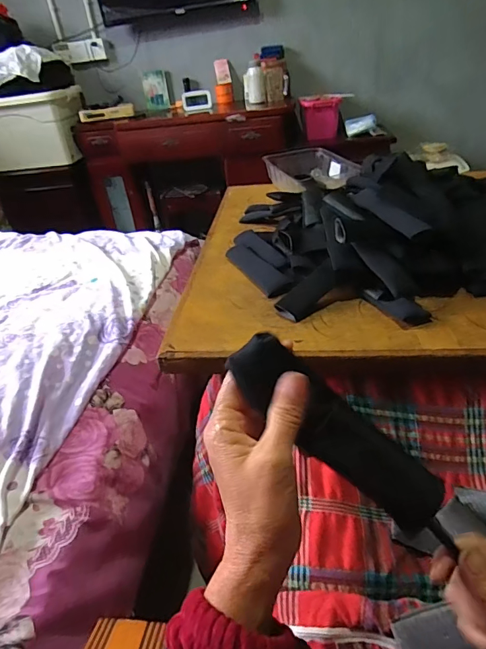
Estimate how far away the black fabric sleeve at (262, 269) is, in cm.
72.7
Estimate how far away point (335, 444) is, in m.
0.266
